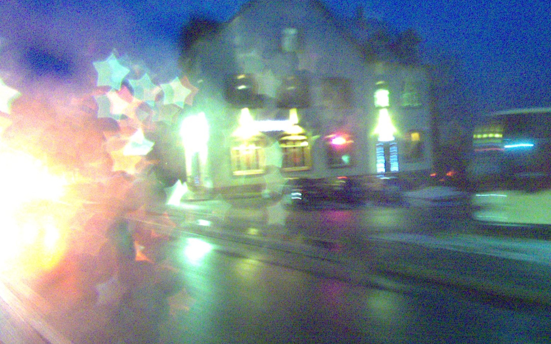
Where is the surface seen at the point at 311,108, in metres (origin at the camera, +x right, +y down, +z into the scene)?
(2.55, -4.36, 25.91)

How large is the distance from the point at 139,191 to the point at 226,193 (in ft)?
37.8

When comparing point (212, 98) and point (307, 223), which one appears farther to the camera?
point (212, 98)

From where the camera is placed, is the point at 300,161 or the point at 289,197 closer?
the point at 289,197

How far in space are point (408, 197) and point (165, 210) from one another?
50.1 feet

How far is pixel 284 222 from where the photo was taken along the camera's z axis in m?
10.5

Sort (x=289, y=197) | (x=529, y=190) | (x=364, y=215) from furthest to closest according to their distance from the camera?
1. (x=289, y=197)
2. (x=364, y=215)
3. (x=529, y=190)

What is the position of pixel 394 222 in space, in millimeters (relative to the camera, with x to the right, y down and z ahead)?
(3526, 1456, 10773)

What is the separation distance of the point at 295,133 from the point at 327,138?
256cm

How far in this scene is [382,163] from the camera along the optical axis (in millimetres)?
28450

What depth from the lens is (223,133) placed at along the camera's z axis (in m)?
23.8

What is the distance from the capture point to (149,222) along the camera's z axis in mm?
11121

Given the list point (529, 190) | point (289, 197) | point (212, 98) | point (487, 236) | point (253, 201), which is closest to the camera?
point (487, 236)

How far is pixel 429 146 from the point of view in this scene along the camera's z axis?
30.1 metres

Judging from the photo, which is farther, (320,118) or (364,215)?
(320,118)

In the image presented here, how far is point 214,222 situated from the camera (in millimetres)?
10207

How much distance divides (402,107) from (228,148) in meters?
14.7

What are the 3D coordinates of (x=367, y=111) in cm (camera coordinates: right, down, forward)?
(697, -447, 2756)

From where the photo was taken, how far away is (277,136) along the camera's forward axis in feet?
82.0

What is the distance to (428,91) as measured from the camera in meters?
30.2

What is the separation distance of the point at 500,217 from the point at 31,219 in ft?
45.4

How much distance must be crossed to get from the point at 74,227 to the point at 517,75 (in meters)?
11.9

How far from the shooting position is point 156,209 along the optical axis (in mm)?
14669
